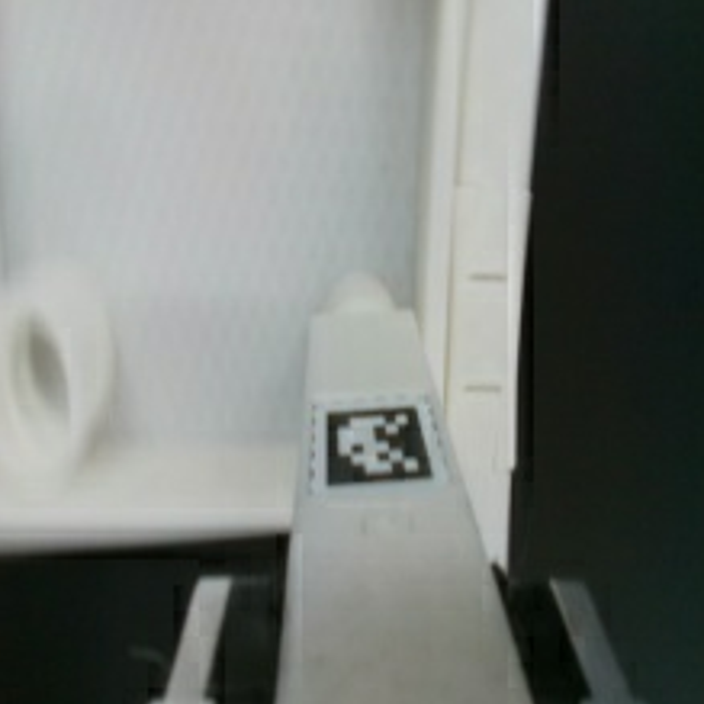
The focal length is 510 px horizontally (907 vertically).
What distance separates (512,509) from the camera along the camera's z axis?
0.632ft

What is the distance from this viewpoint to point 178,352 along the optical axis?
17.9 cm

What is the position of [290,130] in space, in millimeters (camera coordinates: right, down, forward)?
(-20, -42, 169)

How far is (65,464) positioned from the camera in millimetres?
163

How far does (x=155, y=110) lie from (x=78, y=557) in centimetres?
9.8

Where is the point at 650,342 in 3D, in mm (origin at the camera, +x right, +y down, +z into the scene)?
(109, -2, 184)

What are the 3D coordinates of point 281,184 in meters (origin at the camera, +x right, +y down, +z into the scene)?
(-0.024, -0.032, 0.172)

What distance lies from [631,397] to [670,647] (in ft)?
0.213

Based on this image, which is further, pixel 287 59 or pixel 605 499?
pixel 605 499

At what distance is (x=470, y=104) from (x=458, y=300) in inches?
1.27

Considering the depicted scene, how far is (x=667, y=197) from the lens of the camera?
6.95 inches

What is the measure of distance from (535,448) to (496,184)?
0.223 ft

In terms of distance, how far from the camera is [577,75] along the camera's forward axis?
0.169 metres

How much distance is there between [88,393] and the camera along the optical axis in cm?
15.9

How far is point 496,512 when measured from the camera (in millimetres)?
163

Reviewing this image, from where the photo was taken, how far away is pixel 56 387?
17.7 cm

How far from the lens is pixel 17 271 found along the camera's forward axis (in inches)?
6.78

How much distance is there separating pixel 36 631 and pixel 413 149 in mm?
173

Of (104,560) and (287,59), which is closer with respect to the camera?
(287,59)

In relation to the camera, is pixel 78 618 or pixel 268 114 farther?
pixel 78 618

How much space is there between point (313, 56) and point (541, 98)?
0.077 metres
